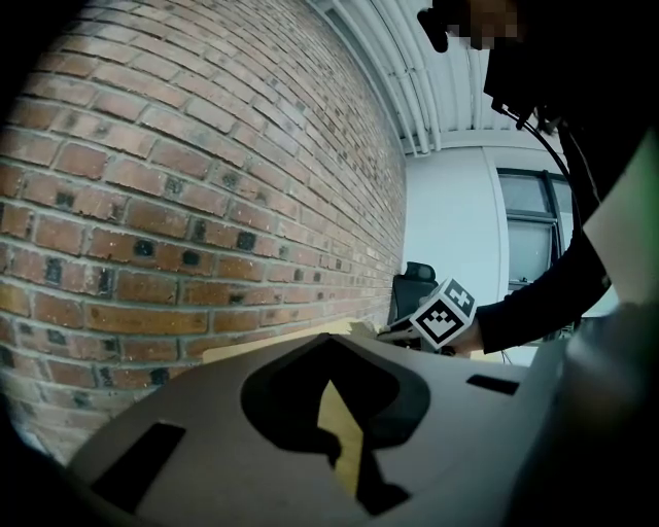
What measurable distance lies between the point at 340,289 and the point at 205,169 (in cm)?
59.0

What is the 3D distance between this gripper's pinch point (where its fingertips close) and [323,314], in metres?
0.480

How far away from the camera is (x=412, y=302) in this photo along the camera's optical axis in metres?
1.337

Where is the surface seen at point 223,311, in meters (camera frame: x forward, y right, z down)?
(0.285, -0.219, 0.108)

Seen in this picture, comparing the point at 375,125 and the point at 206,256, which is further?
the point at 375,125

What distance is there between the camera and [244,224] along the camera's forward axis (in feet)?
1.025

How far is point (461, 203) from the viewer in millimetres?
1443

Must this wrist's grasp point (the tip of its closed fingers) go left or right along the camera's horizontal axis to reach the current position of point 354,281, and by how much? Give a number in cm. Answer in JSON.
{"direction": "right", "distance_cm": 12.4}

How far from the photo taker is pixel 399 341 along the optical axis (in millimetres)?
251

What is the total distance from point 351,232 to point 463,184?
1.921 meters

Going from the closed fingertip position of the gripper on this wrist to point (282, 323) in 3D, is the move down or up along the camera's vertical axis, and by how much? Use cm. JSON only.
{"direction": "down", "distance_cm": 12.7}

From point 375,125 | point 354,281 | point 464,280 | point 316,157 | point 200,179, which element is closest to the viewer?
point 200,179

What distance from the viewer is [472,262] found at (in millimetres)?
1335

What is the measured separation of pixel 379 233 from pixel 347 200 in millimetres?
438

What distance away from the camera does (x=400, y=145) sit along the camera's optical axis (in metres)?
1.573

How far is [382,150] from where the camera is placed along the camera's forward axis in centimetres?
100.3

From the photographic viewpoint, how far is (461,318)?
16.1cm

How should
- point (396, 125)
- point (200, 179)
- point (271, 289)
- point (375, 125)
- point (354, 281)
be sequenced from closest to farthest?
1. point (200, 179)
2. point (271, 289)
3. point (354, 281)
4. point (375, 125)
5. point (396, 125)

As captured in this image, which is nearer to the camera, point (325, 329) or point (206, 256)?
point (206, 256)

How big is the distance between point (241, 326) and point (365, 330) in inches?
11.00

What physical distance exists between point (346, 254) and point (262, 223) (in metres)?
0.401

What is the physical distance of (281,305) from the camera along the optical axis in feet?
1.345

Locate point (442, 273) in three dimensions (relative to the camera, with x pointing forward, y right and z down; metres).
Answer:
(1.488, 1.267, 0.141)

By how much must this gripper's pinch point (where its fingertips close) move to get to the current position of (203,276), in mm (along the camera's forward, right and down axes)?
(141, -246, -23)

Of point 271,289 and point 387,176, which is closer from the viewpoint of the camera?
point 271,289

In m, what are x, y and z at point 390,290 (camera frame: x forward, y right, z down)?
(1.353, 0.579, 0.278)

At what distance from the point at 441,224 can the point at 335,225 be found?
1.640 m
